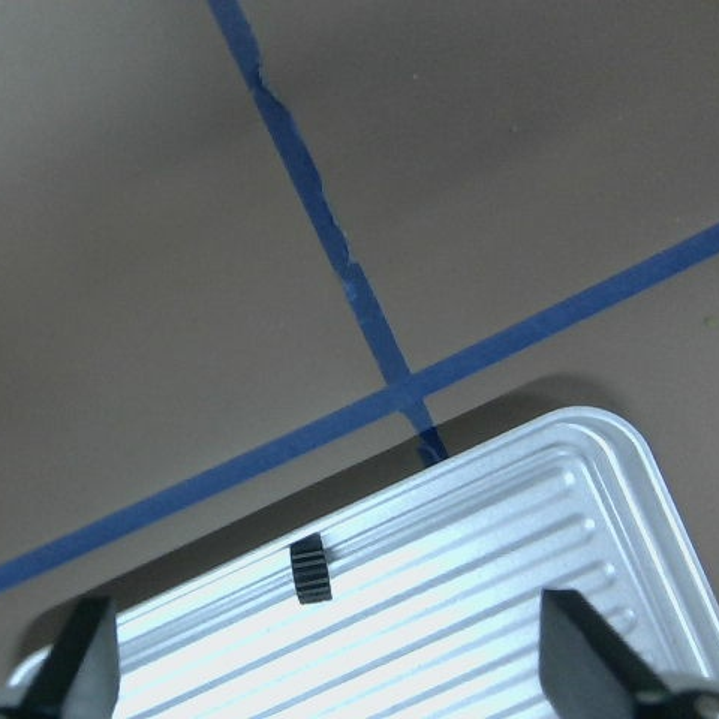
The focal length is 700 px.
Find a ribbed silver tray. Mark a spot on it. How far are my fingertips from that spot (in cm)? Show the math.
Where the fingertips would meet: at (323, 610), depth ≈ 16.0 cm
Ribbed silver tray: at (510, 569), depth ≈ 26.5 cm
Forward = object depth - fingertip depth = 26.5 - 16.0 = 10.5 cm
Right of the fingertips ≈ 7.8 cm
Down from the fingertips ≈ 2.2 cm
Straight-line distance = sqrt(forward^2 + right^2 + down^2) = sqrt(10.5^2 + 7.8^2 + 2.2^2) = 13.3 cm
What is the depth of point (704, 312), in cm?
25.7
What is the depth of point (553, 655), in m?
0.139
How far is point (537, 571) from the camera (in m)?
0.265
